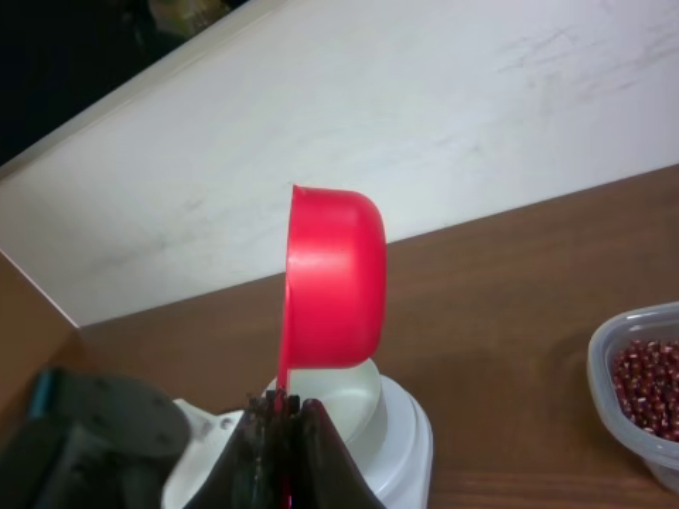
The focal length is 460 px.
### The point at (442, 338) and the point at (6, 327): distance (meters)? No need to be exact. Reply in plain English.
distance from the point at (442, 338) to the point at (6, 327) is roughly 0.92 meters

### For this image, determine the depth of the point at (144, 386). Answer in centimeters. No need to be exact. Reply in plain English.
The point at (144, 386) sits 21 centimeters from the camera.

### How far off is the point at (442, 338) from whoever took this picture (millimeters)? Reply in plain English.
The z-distance from the camera to the point at (442, 338) is 506 millimeters.

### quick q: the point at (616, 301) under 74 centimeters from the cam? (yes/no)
yes

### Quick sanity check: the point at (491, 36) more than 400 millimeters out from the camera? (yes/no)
yes

